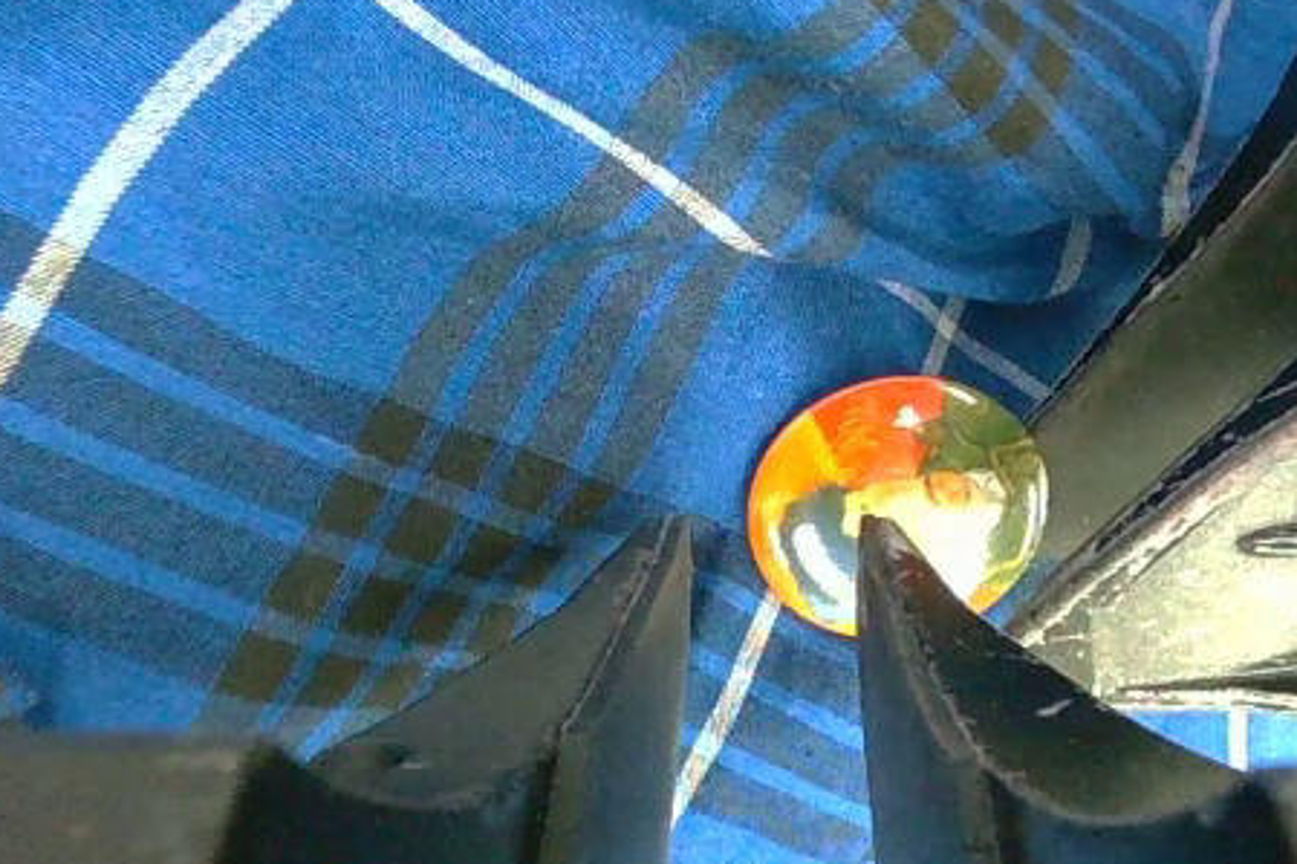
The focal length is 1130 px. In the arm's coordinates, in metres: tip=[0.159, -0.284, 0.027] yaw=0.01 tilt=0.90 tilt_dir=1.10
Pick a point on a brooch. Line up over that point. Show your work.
Brooch: pixel (896, 507)
Spot straight below the gripper: (741, 535)
Error right in the picture ≈ 0.016 m
Error up in the picture ≈ 0.005 m
Picture right, in the arm's axes = (cos(yaw), sin(yaw)) = (cos(0.01), sin(0.01)) = (1.000, 0.010)
Picture up, in the arm's axes = (-sin(yaw), cos(yaw)) = (-0.010, 1.000)
Move = error right × picture right + error up × picture up = 0.016 × (1.000, 0.010) + 0.005 × (-0.010, 1.000) = (0.016, 0.005) m
Target = tip + move = (0.159, -0.284) + (0.016, 0.005) = (0.175, -0.279) m
Distance to move = √(0.016² + 0.005²) = 0.017 m
Lined up already (within 0.02 m)? 0.017 < 0.02, so yes
